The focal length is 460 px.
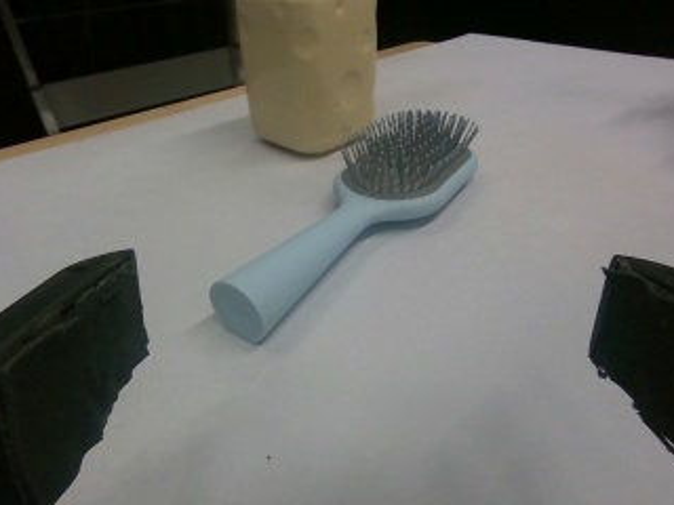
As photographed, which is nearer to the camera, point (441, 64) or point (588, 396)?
point (588, 396)

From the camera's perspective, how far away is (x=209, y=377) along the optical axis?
0.597 feet

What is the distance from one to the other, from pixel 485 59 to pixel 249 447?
22.69 inches

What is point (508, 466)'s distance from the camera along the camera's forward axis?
15.1cm

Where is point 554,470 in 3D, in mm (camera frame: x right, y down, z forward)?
(71, 71, 150)

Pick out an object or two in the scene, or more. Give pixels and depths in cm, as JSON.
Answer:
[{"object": "cup", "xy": [306, 68], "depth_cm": 31.0}]

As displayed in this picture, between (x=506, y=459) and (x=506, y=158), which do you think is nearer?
(x=506, y=459)

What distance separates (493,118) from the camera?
16.26 inches

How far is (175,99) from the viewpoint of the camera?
71.19 inches

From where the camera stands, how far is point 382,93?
1.568 feet

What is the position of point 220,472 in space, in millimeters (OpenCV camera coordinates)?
(-39, 73, 150)

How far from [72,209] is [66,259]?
0.198ft

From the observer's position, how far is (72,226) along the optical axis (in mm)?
278

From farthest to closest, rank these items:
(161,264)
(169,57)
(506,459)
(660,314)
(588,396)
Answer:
(169,57)
(161,264)
(588,396)
(506,459)
(660,314)

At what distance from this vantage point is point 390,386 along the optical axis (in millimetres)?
178

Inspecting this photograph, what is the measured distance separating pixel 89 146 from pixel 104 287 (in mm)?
371

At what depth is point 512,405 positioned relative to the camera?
0.560ft

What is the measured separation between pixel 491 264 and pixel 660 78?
41.7 centimetres
